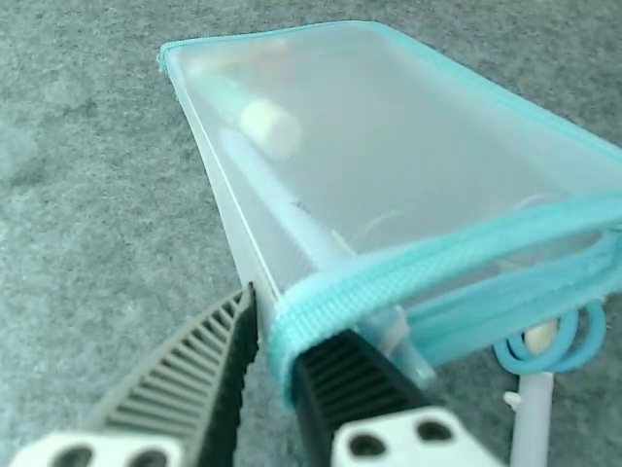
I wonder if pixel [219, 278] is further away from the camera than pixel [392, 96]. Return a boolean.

False

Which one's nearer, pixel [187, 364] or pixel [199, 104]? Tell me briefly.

Looks like pixel [187, 364].

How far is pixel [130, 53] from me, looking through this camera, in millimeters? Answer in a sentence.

It's roughly 262 mm from the lens.

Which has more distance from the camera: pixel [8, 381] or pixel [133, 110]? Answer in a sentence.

Pixel [133, 110] is further away.

